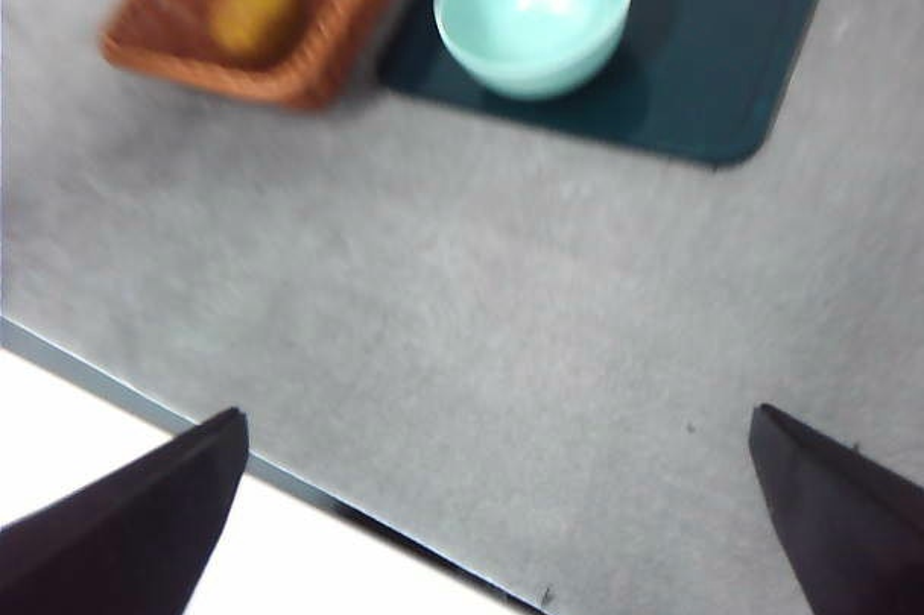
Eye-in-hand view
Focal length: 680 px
What's the spacing between the jaw tips and the yellowish fruit located at (251, 8) in centimeters? No need to be exact. Just the number.
43

